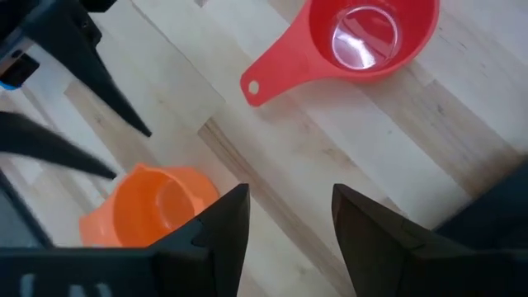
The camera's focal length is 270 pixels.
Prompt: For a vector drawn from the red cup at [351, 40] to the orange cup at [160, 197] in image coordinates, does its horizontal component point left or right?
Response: left

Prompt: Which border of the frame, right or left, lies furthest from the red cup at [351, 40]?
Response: left

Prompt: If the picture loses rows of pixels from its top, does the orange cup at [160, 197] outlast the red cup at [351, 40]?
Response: yes

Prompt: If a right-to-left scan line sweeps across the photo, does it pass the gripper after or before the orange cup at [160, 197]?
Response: before

